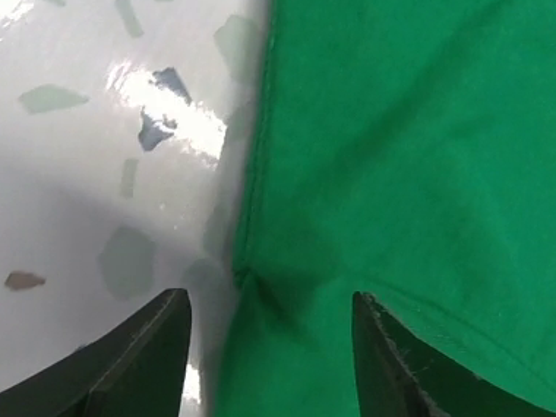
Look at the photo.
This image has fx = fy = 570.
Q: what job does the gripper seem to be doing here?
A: it looks like it's handling a cloth on a speckled surface, maybe to fold or move it.
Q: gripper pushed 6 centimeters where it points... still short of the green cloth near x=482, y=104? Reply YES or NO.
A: YES
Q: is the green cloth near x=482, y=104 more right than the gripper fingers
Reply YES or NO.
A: YES
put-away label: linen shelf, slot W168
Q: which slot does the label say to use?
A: the label says to use slot W168.
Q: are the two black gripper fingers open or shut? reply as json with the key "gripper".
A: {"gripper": "open"}
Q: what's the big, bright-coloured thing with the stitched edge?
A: it's a piece of green fabric with a hemmed edge.
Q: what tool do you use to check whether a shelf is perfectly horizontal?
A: a spirit level
